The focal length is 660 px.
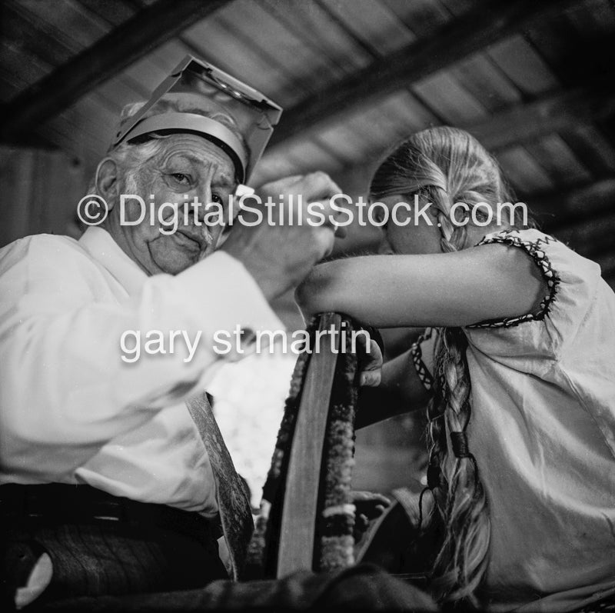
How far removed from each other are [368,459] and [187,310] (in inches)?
25.6

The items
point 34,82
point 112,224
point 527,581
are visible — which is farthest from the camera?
point 34,82

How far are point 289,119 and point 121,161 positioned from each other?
0.53 metres

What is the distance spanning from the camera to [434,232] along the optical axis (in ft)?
3.35

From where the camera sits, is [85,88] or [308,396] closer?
[308,396]

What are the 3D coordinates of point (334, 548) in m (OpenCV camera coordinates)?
(0.03, 0.23, 0.62)

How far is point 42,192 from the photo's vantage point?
1.17 metres

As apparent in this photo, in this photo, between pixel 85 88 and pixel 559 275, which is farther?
pixel 85 88

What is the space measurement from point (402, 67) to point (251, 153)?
452 mm

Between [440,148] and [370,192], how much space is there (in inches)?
5.3

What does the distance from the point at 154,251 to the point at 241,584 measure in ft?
1.74

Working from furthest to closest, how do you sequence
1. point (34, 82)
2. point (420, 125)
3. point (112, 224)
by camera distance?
1. point (420, 125)
2. point (34, 82)
3. point (112, 224)

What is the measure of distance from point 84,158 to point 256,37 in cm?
40

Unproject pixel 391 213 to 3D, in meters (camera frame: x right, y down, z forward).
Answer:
(0.14, -0.15, 1.05)

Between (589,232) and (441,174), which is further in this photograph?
(589,232)

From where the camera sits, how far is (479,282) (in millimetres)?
826

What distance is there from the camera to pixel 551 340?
0.84 metres

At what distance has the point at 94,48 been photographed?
4.17 ft

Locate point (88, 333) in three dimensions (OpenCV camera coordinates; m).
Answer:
(-0.21, 0.03, 0.63)

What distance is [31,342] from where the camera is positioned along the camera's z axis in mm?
637

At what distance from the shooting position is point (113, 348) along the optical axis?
2.06 feet

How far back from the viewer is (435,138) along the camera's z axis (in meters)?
1.05

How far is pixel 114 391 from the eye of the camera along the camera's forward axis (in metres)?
0.62
